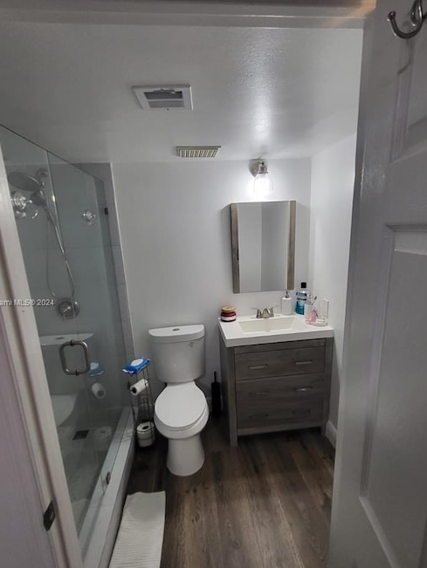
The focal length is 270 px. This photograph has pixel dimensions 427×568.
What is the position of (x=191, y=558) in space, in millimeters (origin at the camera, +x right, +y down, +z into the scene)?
(-104, 1349, 1205)

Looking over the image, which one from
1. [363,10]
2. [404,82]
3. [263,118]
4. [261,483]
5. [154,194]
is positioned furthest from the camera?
[154,194]

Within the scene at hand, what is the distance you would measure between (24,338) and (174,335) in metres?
1.42

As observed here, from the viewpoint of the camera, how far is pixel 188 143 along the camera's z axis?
63.9 inches

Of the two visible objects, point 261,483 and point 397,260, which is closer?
point 397,260

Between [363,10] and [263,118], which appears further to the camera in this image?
[263,118]

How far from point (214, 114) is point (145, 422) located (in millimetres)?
2090

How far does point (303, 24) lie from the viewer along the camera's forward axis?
1.89 feet

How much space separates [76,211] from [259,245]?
132 cm

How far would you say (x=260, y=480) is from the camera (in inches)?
63.2

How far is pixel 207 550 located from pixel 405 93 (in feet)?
6.09

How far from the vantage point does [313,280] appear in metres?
2.14

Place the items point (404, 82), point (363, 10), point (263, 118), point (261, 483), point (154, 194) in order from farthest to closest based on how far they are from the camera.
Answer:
1. point (154, 194)
2. point (261, 483)
3. point (263, 118)
4. point (363, 10)
5. point (404, 82)

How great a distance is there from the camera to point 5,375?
0.55 m

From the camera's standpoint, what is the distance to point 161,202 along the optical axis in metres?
2.08

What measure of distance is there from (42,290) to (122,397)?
1.21 meters

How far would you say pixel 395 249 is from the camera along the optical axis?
1.59 ft

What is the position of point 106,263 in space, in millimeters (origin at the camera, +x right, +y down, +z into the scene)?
(-813, -142, 2082)

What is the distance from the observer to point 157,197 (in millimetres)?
2073

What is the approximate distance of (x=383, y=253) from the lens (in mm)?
517

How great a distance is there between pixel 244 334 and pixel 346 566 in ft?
4.08

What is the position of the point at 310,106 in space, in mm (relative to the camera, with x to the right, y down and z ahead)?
(423, -758, 1210)

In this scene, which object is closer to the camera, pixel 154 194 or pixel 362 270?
pixel 362 270
